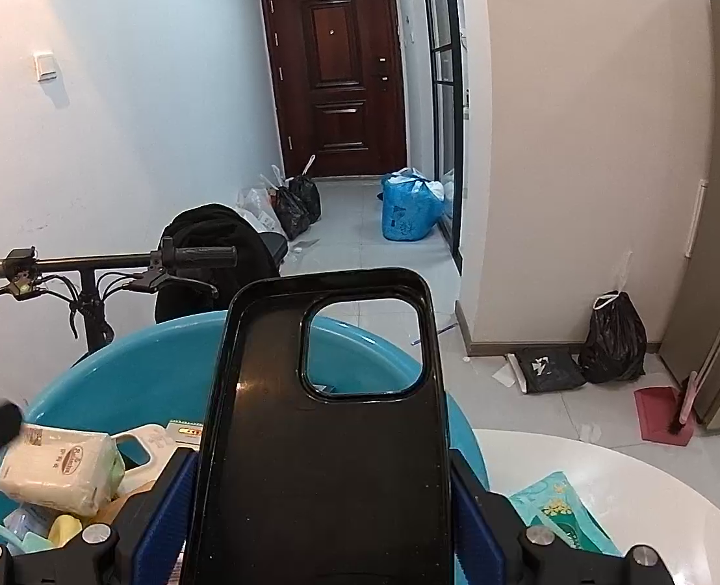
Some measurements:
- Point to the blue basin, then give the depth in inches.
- (88,384), 10.6 inches
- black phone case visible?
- yes
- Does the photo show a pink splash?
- no
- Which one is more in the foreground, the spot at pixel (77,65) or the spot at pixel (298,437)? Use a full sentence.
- Comparing the spot at pixel (77,65) and the spot at pixel (298,437), the smaller distance from the camera belongs to the spot at pixel (298,437).
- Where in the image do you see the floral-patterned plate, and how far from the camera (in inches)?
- I can't see the floral-patterned plate here.
